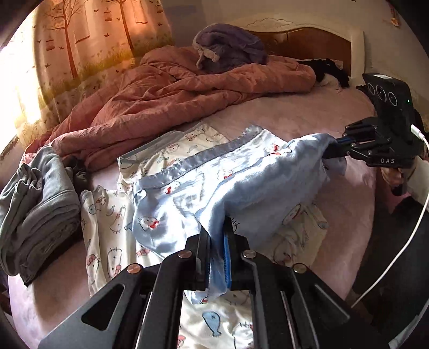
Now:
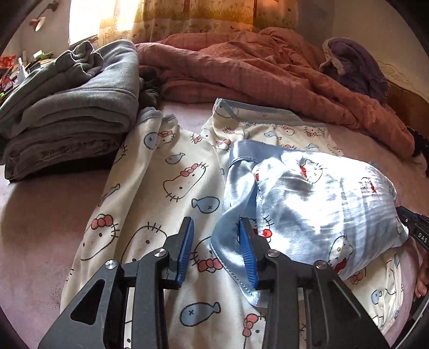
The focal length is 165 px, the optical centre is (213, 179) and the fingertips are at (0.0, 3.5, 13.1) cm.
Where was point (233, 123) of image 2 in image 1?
[135, 168]
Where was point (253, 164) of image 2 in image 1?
[142, 193]
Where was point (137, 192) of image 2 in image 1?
[99, 237]
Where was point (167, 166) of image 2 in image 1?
[108, 217]
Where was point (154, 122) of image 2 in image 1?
[88, 199]
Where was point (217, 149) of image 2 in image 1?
[128, 192]
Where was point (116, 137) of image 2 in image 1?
[76, 217]
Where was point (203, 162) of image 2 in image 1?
[123, 204]
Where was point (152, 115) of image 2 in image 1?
[86, 196]
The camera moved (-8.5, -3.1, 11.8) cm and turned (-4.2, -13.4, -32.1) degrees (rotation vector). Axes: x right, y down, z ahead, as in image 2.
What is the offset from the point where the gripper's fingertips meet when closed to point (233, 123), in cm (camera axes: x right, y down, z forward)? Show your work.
Same point in image 1: (135, 168)
Lens distortion: too large to triangulate
Estimated depth ≈ 26.4 cm
Right of the camera ≈ 3.3 cm
Down from the camera ≈ -9.3 cm
Offset = (right, down, depth) - fingertips = (3.3, -9.3, 26.4) - (0.0, 3.5, 13.1) = (3.3, -12.8, 13.3) cm
Would the fingertips close on that exact spot? no
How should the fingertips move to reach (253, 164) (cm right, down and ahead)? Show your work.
Same point in image 1: (142, 193)
Lens distortion: too large to triangulate
Estimated depth ≈ 15.9 cm
Right of the camera = (x - centre x) · depth / focal length = (253 - 213) · 15.9 / 165 = 3.9 cm
Down from the camera = (y - centre y) · depth / focal length = (164 - 179) · 15.9 / 165 = -1.4 cm
Offset = (right, down, depth) - fingertips = (3.9, -1.4, 15.9) - (0.0, 3.5, 13.1) = (3.9, -4.9, 2.8) cm
Would the fingertips close on that exact spot? no
